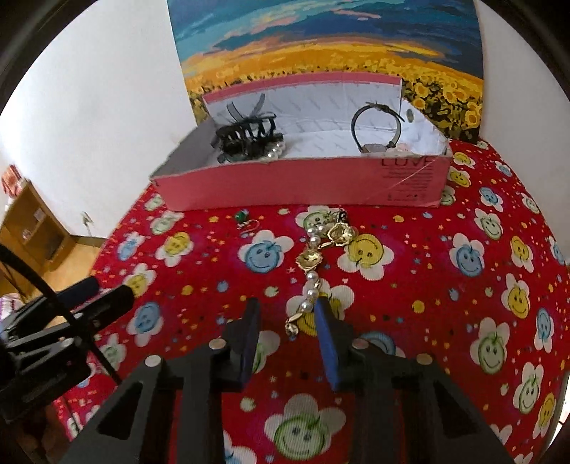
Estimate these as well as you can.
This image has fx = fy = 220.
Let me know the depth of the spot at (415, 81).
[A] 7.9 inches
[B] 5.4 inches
A
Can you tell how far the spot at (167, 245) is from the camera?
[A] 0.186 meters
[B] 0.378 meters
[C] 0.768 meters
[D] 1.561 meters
A
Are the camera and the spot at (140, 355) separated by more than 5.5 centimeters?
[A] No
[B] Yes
B
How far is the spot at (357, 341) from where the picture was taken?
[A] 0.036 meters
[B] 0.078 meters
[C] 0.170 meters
B
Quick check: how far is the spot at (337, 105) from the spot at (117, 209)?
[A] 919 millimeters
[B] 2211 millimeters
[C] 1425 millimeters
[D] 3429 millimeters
A
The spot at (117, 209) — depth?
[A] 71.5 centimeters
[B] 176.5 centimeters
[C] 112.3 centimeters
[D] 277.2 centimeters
A
